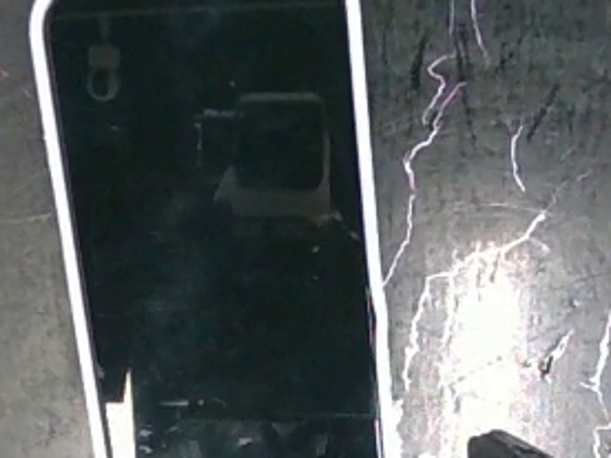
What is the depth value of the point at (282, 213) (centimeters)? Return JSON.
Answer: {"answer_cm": 20.8}
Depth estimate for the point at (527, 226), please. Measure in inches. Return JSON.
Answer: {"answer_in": 8.7}
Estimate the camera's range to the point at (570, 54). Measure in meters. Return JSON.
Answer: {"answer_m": 0.216}
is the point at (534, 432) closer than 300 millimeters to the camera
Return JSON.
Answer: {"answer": true}
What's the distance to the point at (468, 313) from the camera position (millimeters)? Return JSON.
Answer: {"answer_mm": 222}
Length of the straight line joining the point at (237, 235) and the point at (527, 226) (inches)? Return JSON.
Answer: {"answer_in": 2.8}
